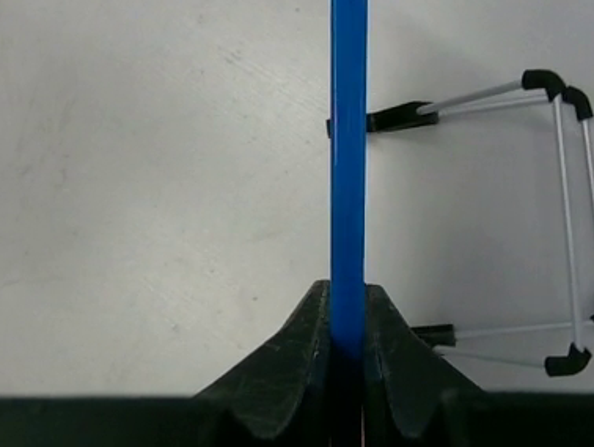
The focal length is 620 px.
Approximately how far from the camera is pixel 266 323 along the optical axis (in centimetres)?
44.1

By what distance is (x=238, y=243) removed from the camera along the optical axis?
17.50 inches

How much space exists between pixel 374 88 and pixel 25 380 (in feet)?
1.103

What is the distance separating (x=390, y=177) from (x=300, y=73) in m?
0.096

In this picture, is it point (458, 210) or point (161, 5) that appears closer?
point (458, 210)

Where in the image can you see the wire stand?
(569, 222)

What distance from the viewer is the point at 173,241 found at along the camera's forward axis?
0.455m

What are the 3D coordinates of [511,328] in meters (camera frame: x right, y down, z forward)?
(0.143, 0.069, 0.402)

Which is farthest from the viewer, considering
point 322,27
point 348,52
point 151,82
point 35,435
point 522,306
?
point 151,82

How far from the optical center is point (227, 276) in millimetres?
447

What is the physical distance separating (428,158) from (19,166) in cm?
30.4

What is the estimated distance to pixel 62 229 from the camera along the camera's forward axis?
474 millimetres

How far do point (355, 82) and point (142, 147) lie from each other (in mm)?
374

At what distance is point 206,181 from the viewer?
0.449m

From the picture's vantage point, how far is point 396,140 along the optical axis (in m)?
0.418

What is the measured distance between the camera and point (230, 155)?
44.4cm

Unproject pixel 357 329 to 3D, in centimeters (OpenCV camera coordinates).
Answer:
(1.1, 1.9, 11.1)

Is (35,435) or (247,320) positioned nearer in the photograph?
(35,435)
